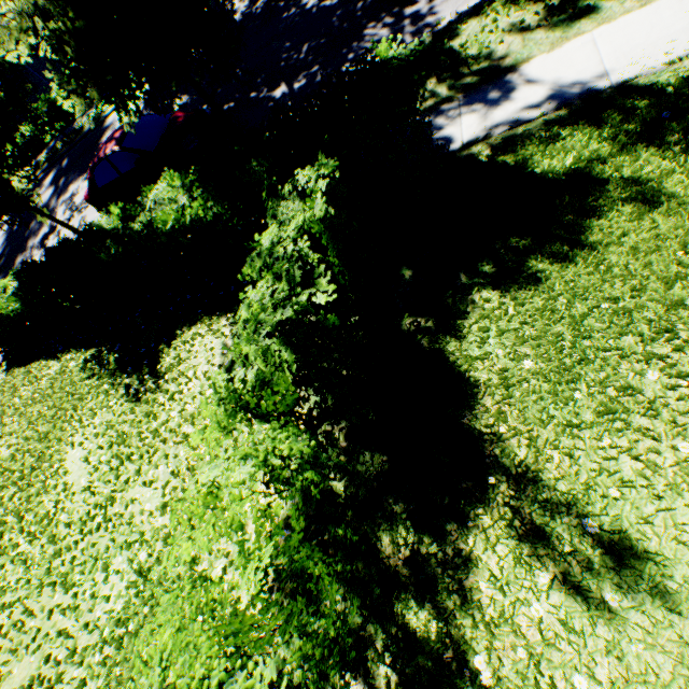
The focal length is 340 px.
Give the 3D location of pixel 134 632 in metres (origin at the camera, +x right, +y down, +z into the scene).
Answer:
(-2.57, 3.52, 4.21)

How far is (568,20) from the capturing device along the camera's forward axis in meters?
4.93

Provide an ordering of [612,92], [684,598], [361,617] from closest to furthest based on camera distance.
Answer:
[684,598] < [361,617] < [612,92]

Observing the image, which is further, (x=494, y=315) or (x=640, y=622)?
(x=494, y=315)

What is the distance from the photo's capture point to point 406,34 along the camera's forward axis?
7.01 m

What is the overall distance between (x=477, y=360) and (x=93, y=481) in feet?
21.8

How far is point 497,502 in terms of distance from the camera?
297cm

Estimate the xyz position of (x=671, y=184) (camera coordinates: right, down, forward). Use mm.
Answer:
(3245, -1588, 3422)

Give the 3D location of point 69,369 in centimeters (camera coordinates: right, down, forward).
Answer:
(-725, 67, 909)

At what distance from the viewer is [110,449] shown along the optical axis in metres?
6.25

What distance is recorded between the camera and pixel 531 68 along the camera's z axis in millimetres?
4988

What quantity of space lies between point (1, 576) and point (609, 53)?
41.2 feet

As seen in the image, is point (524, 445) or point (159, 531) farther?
point (159, 531)

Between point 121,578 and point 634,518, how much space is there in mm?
5980

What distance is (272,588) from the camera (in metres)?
2.45

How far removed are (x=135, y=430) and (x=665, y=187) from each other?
8134mm

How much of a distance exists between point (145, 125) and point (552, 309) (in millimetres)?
10805

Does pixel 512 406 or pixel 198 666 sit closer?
pixel 198 666

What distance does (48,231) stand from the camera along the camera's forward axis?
15.8 metres

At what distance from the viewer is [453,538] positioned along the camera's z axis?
2.97m

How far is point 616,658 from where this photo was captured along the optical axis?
2270mm

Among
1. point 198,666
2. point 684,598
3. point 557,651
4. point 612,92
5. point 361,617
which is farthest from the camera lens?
point 612,92

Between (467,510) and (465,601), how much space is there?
26.1 inches
